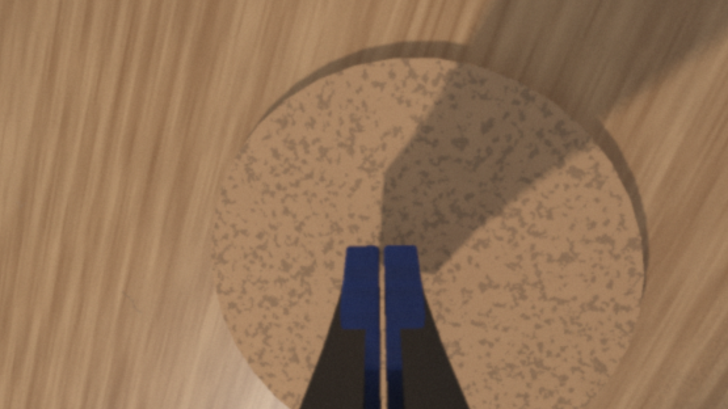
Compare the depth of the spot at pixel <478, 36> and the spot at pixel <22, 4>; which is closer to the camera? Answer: the spot at pixel <478, 36>
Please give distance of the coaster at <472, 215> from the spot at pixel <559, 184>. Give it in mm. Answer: roughly 20 mm
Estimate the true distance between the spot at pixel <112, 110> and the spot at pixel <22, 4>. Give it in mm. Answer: roughly 34 mm
